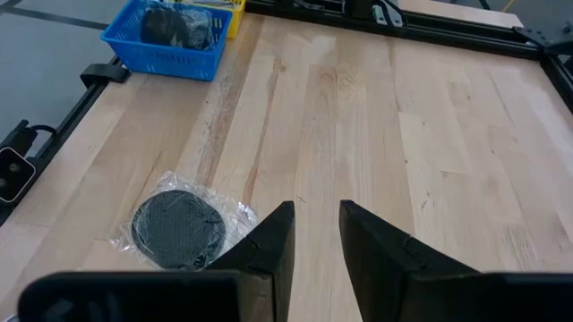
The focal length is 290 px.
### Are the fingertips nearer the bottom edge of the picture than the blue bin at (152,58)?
yes

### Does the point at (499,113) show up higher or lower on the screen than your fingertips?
higher

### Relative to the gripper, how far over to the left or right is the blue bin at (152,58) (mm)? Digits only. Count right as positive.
-195

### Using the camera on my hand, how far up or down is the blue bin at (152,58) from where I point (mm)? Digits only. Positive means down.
-51

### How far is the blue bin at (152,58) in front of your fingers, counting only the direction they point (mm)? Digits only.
320

